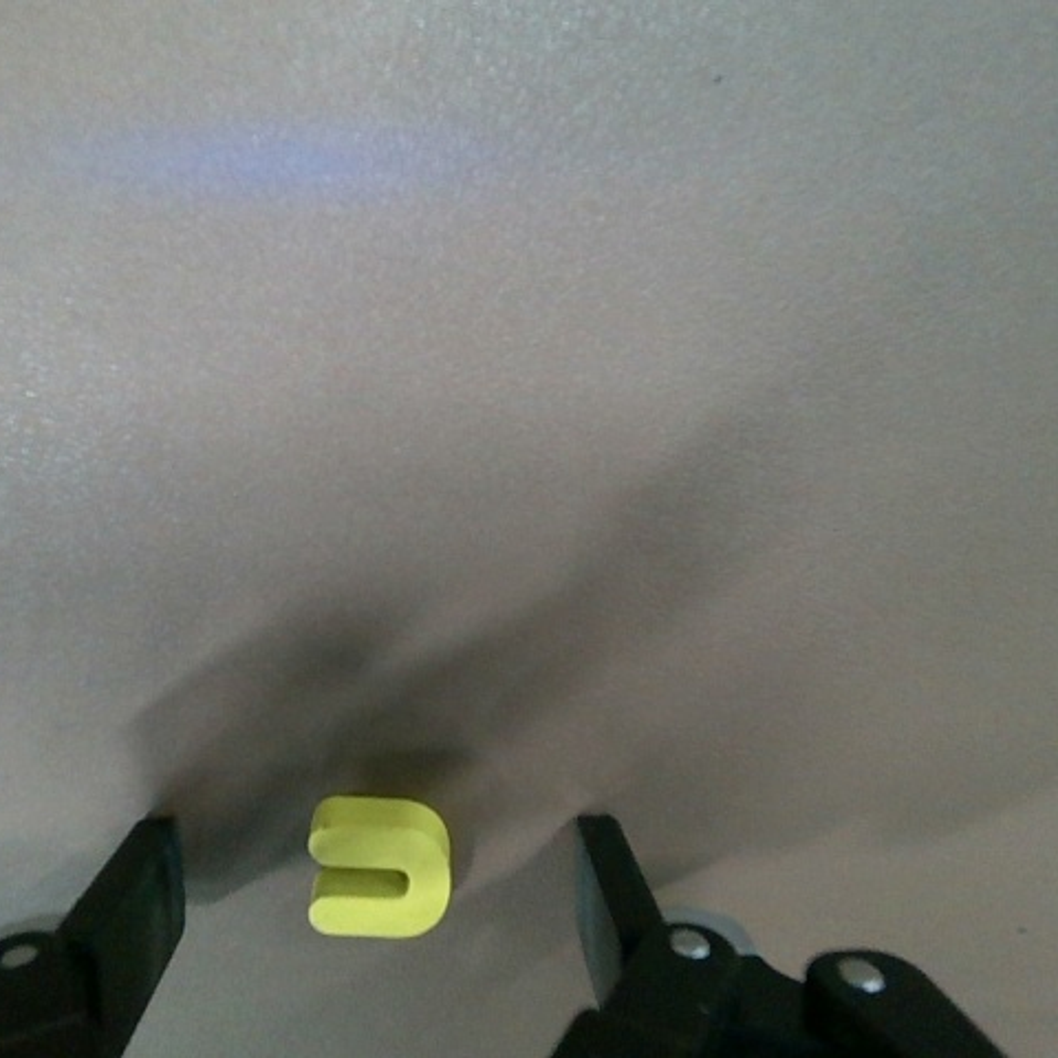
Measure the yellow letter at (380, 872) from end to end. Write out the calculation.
Actual size: about 2.4 cm
Opposite edges: (380, 796), (380, 937)
Apparent size = 937 - 796 = 141 px
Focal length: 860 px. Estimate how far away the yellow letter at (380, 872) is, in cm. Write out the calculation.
Depth = focal length * actual size / apparent size = 860 * 2.4 / 141 = 14.6 cm
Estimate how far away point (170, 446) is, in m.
0.129
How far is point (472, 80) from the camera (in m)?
0.112
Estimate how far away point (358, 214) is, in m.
0.118
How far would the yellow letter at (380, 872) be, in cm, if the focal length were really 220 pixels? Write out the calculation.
Depth = focal length * actual size / apparent size = 220 * 2.4 / 141 = 3.7 cm
